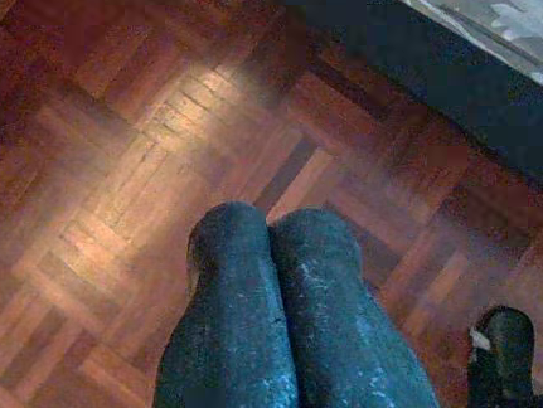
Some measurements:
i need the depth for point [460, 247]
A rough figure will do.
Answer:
0.68 meters.
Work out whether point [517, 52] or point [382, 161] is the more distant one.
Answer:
Point [382, 161].
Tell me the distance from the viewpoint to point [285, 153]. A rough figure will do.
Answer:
0.67 meters.
